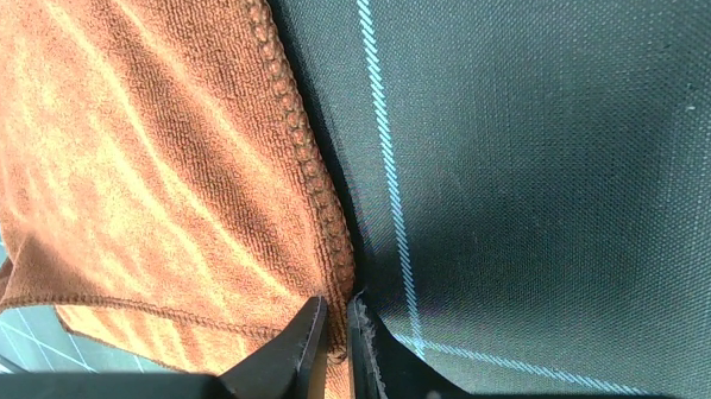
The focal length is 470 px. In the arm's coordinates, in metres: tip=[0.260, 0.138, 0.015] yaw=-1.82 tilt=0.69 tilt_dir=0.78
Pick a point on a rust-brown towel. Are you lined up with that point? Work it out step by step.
Rust-brown towel: at (142, 157)
Where the gripper would land, going straight down: (339, 305)
Offset right in the picture ≈ -0.089 m
Offset up in the picture ≈ 0.033 m
Picture right, in the arm's axes = (cos(yaw), sin(yaw)) = (cos(-1.82), sin(-1.82)) = (-0.247, -0.969)
Picture up, in the arm's axes = (-sin(yaw), cos(yaw)) = (0.969, -0.247)
Move = offset right × picture right + offset up × picture up = -0.089 × (-0.247, -0.969) + 0.033 × (0.969, -0.247) = (0.054, 0.078) m
New position = tip + move = (0.260, 0.138) + (0.054, 0.078) = (0.314, 0.216) m
Distance to move = √(0.054² + 0.078²) = 0.095 m
Lined up (within 0.02 m)? 0.095 ≥ 0.02, so no
